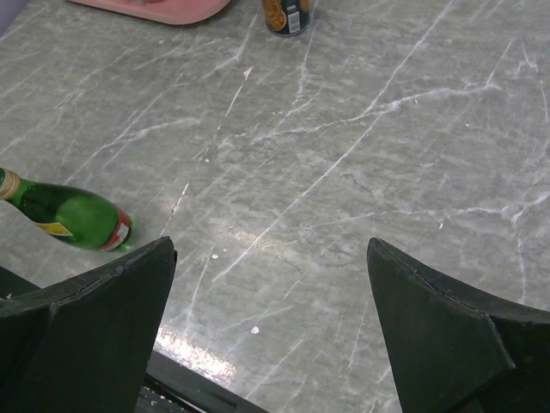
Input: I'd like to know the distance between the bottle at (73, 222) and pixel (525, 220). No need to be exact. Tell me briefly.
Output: The 3D distance between the bottle at (73, 222) and pixel (525, 220) comes to 53 centimeters.
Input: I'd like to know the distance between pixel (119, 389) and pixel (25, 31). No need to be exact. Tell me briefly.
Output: The 3D distance between pixel (119, 389) and pixel (25, 31) comes to 79 centimeters.
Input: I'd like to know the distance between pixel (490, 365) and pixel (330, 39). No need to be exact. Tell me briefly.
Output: The 3D distance between pixel (490, 365) and pixel (330, 39) comes to 57 centimeters.
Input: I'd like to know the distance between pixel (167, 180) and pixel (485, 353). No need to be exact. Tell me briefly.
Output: The 3D distance between pixel (167, 180) and pixel (485, 353) comes to 48 centimeters.
